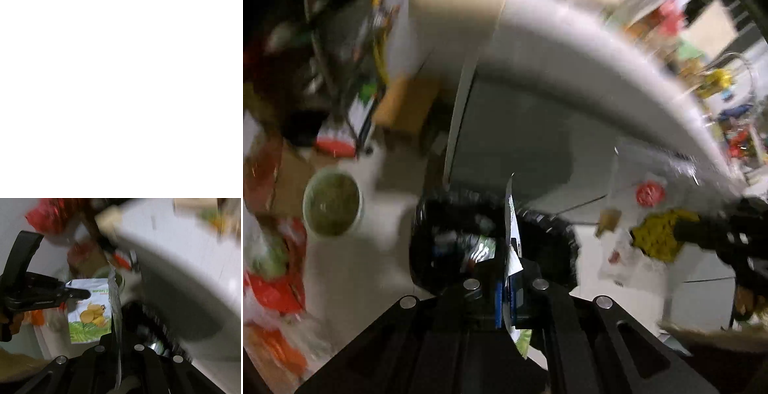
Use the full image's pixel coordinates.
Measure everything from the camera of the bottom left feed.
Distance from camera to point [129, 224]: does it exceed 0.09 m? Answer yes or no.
yes
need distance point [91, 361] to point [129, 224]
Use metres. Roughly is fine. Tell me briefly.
approx 0.19 m
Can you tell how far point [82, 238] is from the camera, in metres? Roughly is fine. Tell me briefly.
1.05 m from the camera.
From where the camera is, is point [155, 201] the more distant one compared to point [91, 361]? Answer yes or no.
yes
